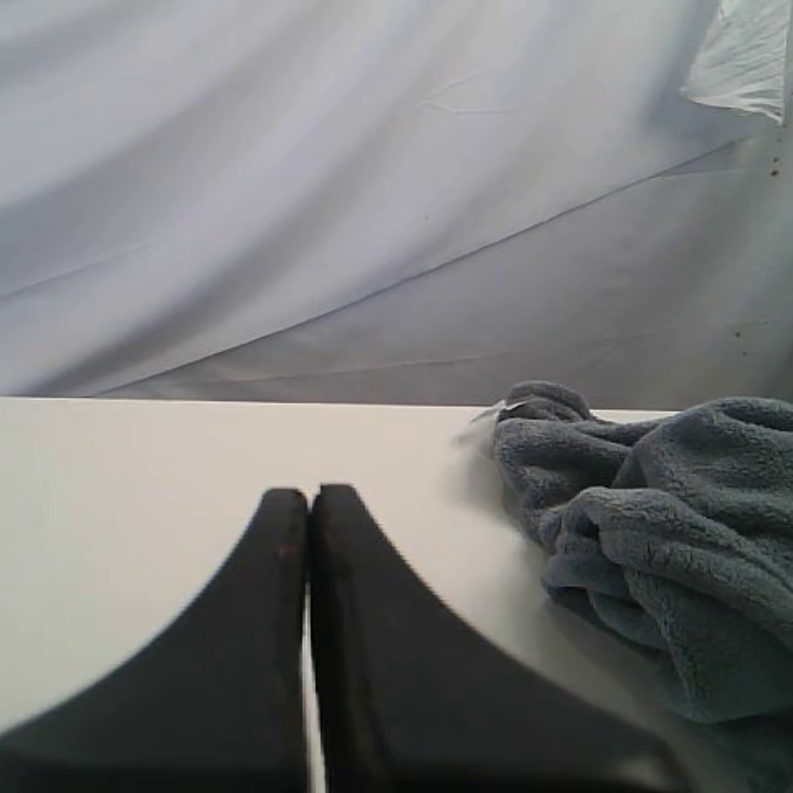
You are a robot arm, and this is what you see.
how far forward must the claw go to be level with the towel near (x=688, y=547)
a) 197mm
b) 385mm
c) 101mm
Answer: c
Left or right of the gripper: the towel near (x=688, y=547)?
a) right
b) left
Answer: a
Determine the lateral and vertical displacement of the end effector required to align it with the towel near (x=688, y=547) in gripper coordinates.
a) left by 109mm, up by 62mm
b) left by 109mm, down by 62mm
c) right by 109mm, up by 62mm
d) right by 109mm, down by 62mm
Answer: d
